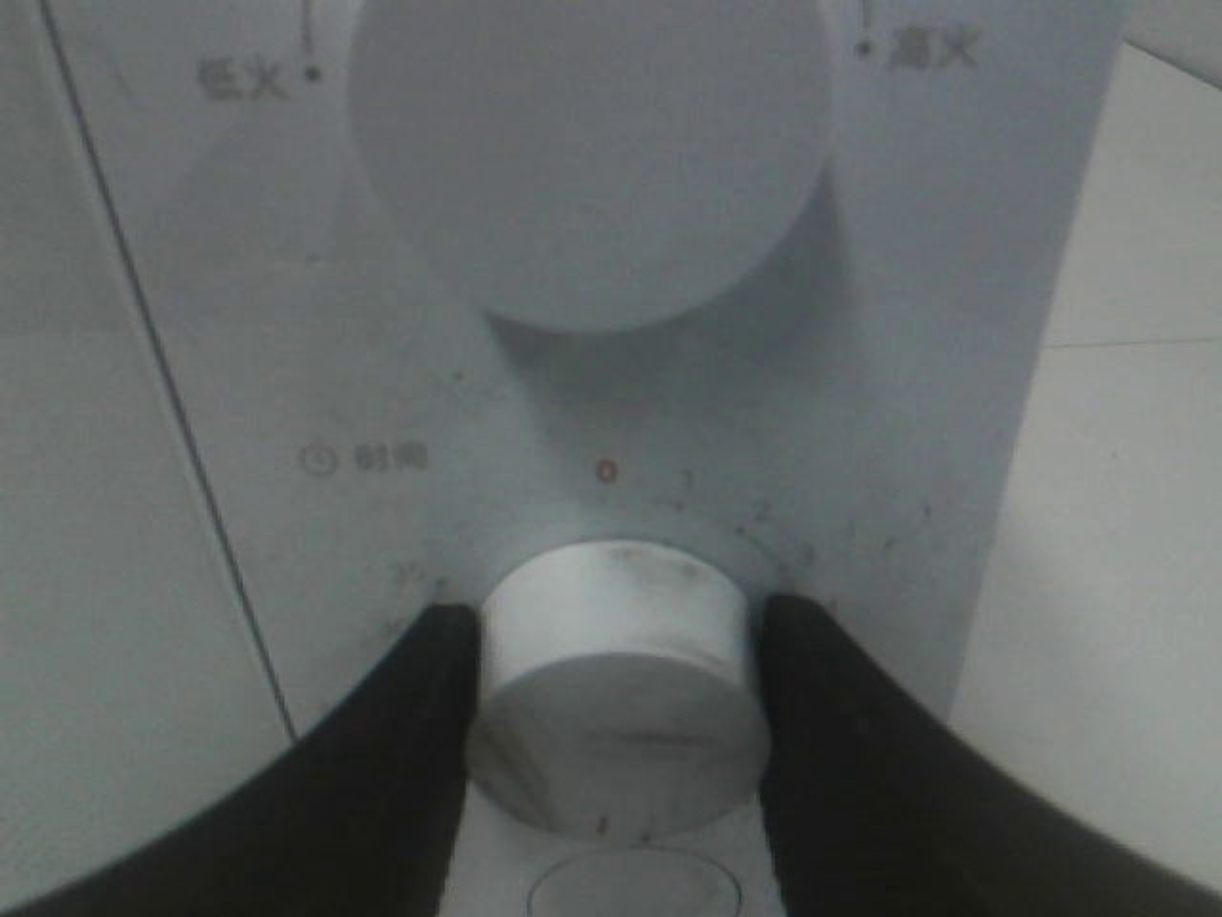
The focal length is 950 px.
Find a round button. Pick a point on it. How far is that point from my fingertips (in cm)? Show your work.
Where the fingertips would meet: at (612, 669), depth ≈ 12.0 cm
Round button: at (587, 163), depth ≈ 7.2 cm
Ahead = object depth - fingertip depth = 7.2 - 12.0 = -4.8 cm
Right of the fingertips ≈ -0.2 cm
Down from the fingertips ≈ -5.1 cm
Straight-line distance = √(ahead² + right² + down²) = √((-4.8)² + (-0.2)² + (-5.1)²) = 7.0 cm
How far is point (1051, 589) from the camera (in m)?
0.283
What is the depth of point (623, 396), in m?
0.103
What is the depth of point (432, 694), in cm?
9.3
